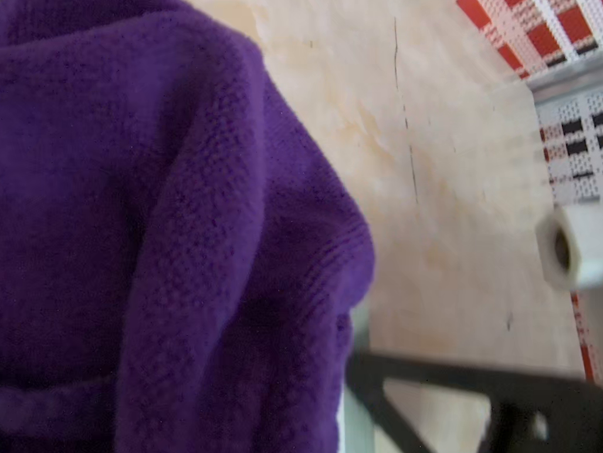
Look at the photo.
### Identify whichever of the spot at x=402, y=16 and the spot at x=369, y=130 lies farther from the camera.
The spot at x=402, y=16.

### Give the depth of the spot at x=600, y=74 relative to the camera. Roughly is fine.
63 cm.

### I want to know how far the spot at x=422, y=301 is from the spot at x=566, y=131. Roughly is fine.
51 cm.

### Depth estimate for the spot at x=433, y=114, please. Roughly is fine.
36 cm.

